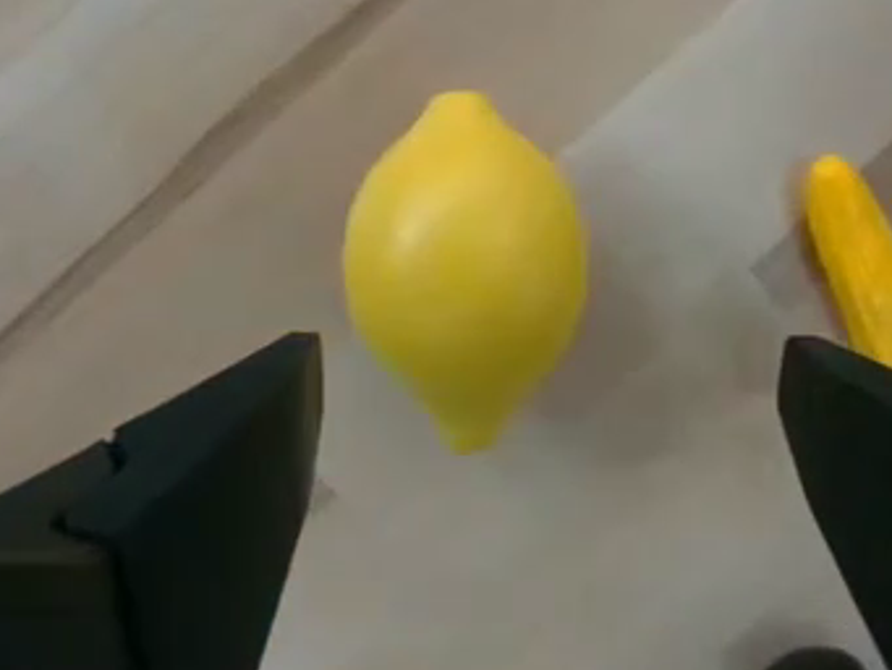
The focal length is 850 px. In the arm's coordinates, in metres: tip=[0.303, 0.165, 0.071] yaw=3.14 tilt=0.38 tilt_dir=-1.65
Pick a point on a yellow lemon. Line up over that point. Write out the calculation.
Yellow lemon: pixel (466, 236)
Where the gripper would land: (535, 344)
Gap right in the image ≈ -0.011 m
Gap up in the image ≈ 0.018 m
Image right, in the arm's axes = (cos(yaw), sin(yaw)) = (cos(3.14), sin(3.14)) = (-1.000, 0.002)
Image up, in the arm's axes = (-sin(yaw), cos(yaw)) = (-0.002, -1.000)
Move = gap right · image right + gap up · image up = -0.011 · (-1.000, 0.002) + 0.018 · (-0.002, -1.000) = (0.011, -0.018) m
Goal = tip + move = (0.303, 0.165) + (0.011, -0.018) = (0.314, 0.147) m
Distance to move = √(0.011² + (-0.018)²) = 0.021 m
Lined up before the move (within 0.02 m)? 0.021 ≥ 0.02, so no
